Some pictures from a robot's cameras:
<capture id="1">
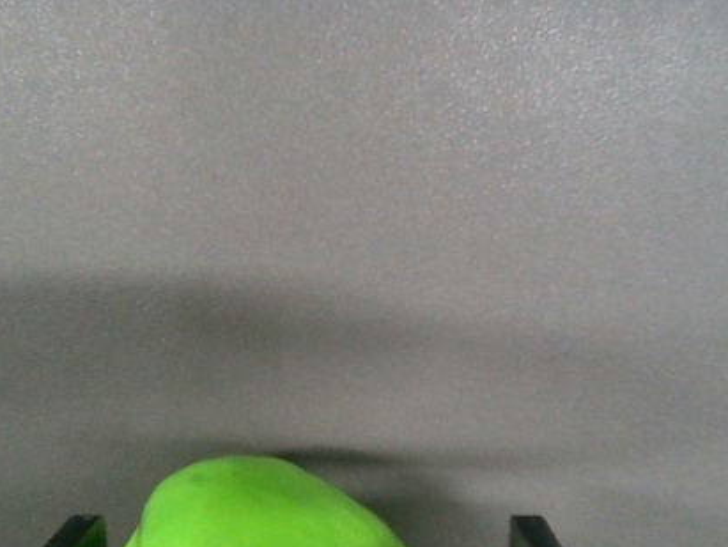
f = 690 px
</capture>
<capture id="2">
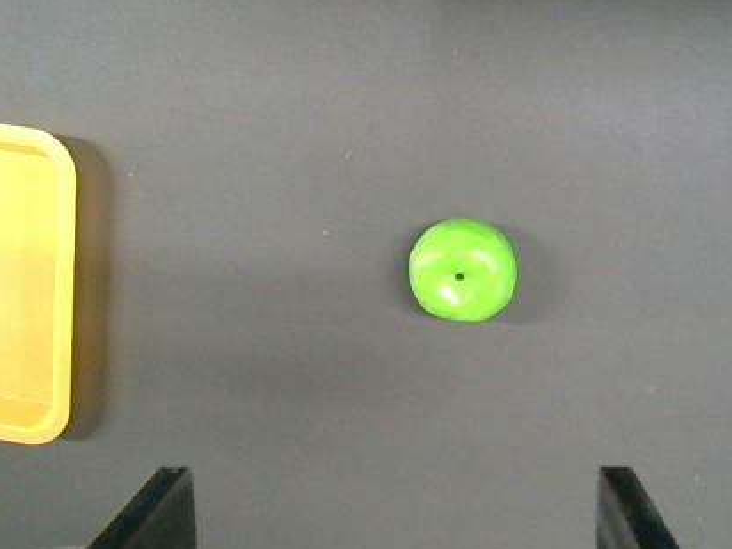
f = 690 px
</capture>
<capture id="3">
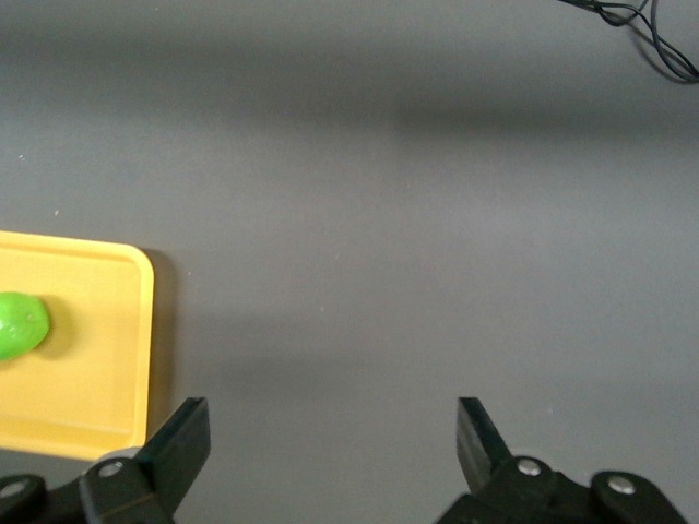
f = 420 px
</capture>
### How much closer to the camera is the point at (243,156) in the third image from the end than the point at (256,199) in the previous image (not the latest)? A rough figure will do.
39 cm

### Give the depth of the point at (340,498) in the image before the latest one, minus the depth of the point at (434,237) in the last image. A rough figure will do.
12 cm

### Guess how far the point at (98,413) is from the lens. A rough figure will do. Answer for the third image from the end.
18 cm

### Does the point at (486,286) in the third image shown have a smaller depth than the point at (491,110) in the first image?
No

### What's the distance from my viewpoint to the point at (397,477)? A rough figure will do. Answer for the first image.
18 cm

